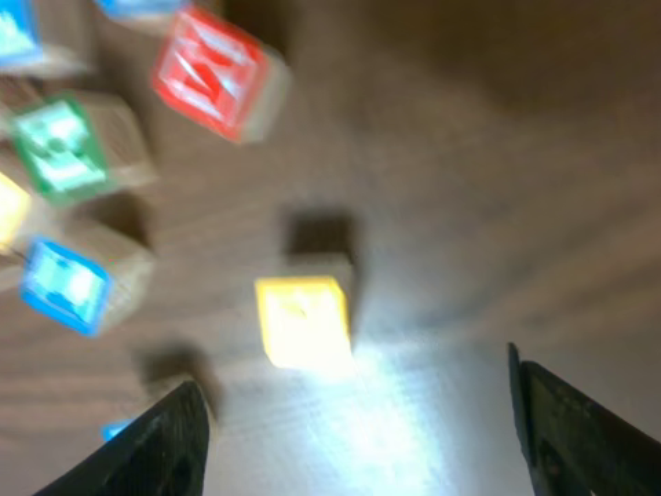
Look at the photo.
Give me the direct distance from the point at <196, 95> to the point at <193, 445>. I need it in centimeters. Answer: That's roughly 10.7 centimeters.
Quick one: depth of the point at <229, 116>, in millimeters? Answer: It's 146 millimeters away.
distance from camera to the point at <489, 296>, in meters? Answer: The point at <489, 296> sits about 0.177 meters away.
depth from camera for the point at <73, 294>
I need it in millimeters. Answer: Roughly 175 millimeters.
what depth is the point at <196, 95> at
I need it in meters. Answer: 0.147 meters, roughly.
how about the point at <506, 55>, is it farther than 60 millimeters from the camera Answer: yes
